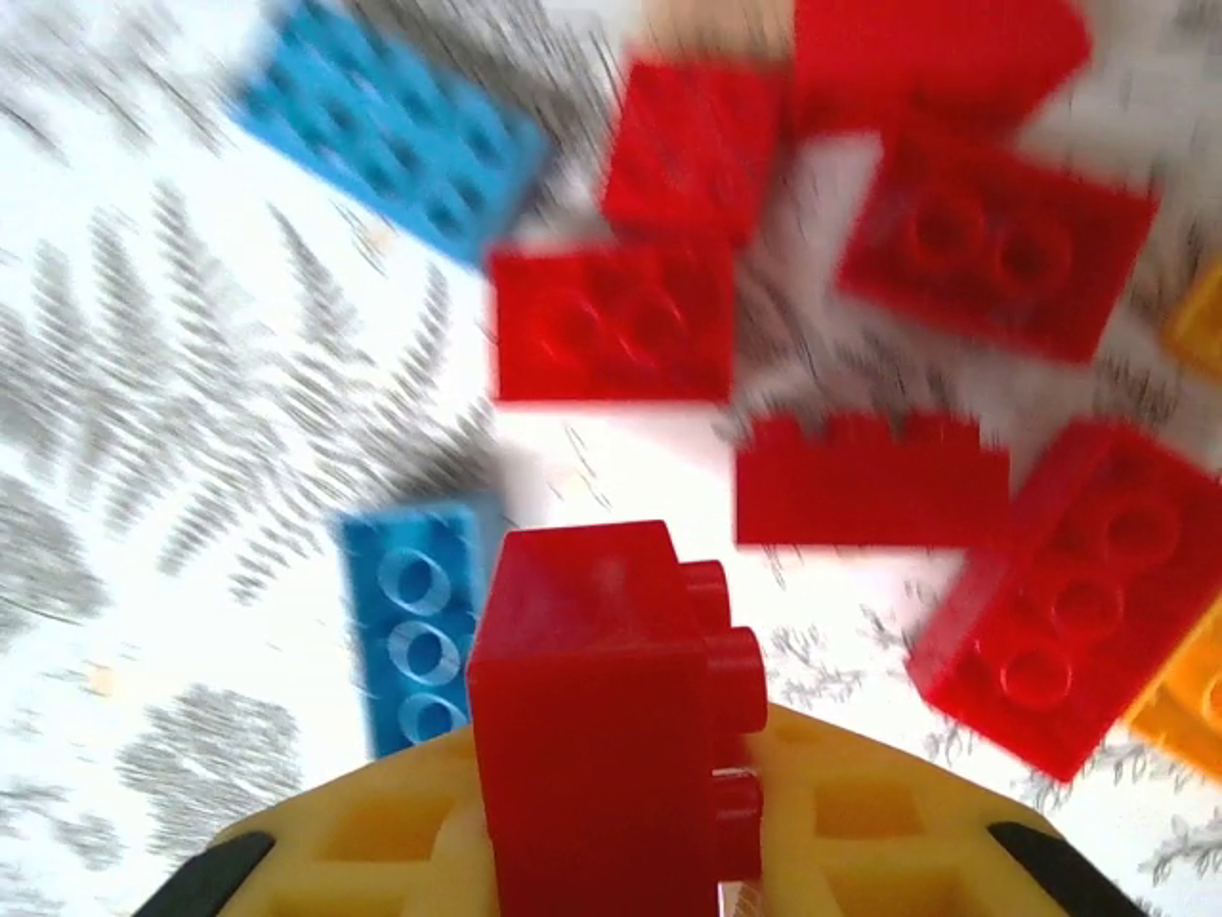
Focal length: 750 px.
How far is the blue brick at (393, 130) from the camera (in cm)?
15.8
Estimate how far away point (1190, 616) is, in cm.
13.5
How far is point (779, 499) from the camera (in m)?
0.14
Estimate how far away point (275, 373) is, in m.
0.18
